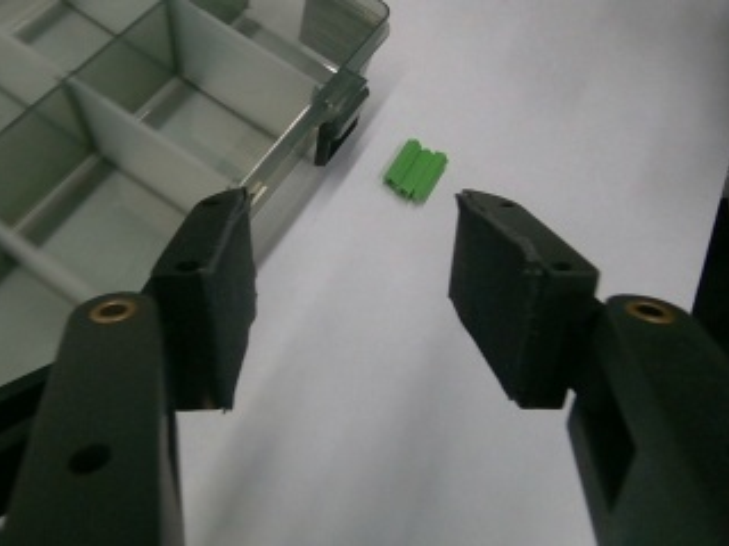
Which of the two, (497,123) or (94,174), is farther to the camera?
(497,123)

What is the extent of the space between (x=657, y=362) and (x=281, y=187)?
0.151 m

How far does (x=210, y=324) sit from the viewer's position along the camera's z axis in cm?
8.1

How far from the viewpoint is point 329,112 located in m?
0.173

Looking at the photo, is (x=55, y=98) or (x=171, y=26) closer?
(x=55, y=98)

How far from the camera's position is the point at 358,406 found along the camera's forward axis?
0.171m

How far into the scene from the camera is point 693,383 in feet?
0.219

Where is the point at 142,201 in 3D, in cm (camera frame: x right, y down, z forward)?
(-8.3, -2.7, 17.7)

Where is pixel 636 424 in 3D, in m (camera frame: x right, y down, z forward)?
(0.036, 0.020, 0.068)

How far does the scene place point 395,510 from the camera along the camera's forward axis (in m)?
0.162

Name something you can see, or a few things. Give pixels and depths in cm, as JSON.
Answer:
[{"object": "small ribbed block", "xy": [418, 171], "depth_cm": 20.8}]

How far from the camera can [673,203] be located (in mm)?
244

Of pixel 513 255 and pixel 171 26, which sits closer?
pixel 513 255

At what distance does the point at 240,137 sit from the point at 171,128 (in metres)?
0.027

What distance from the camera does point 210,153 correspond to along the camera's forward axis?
0.628 feet

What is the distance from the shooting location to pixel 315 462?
161 mm

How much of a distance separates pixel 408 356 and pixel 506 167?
0.101 metres

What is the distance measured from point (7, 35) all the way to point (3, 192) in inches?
1.89
